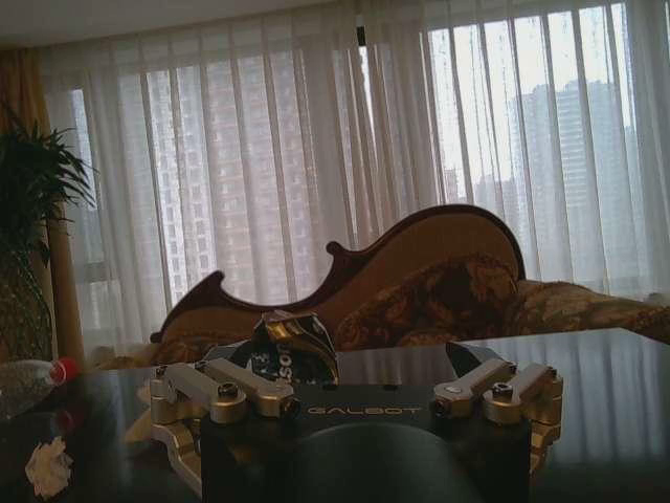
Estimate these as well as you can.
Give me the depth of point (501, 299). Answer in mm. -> 1477mm
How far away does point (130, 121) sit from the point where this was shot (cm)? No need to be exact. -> 251cm
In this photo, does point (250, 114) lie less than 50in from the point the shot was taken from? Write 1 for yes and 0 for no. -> 0
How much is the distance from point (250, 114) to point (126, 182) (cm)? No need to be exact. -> 88cm
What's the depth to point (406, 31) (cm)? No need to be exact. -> 241cm
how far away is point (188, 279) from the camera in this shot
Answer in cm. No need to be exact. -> 249cm
